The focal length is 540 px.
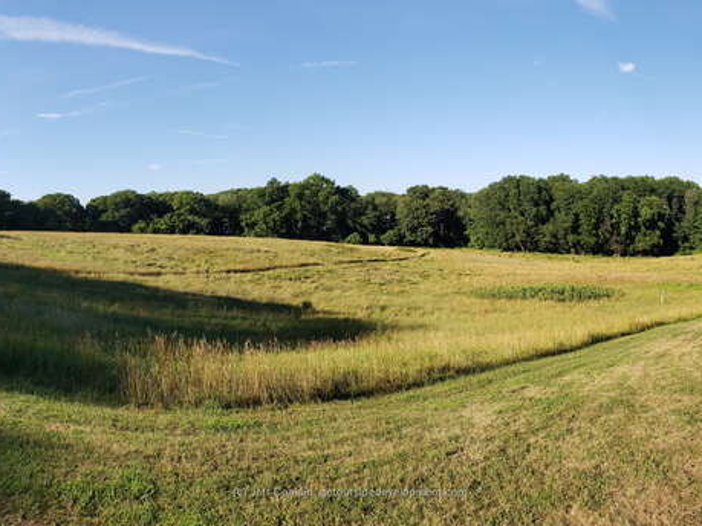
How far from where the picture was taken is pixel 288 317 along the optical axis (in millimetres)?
26918

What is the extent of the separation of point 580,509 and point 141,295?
26.6m

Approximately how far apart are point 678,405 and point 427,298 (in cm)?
2793

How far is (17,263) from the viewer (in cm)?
3822

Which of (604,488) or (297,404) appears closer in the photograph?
(604,488)

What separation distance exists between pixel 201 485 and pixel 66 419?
3.08 m

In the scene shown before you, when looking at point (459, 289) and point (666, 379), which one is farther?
point (459, 289)

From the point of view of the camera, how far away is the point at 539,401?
34.2 ft

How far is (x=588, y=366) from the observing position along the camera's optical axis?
13.9 metres

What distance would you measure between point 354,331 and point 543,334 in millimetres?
8635

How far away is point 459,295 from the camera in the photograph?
39698 millimetres

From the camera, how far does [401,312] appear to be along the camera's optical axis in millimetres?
30926

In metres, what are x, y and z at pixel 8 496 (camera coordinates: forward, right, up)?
(5.50, -3.46, -2.36)

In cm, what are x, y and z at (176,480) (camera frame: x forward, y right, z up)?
(636, -204, -255)

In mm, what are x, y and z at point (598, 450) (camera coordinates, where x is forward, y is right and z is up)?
(7806, 3553, -2685)

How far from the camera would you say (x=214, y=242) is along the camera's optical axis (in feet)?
238

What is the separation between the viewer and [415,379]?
13.8m

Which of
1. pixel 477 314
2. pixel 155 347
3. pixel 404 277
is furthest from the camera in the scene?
pixel 404 277

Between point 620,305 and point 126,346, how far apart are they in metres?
30.0

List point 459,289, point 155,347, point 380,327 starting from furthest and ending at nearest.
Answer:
point 459,289 → point 380,327 → point 155,347

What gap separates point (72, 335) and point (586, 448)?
14057 mm

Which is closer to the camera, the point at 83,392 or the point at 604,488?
the point at 604,488

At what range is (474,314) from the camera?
2971cm
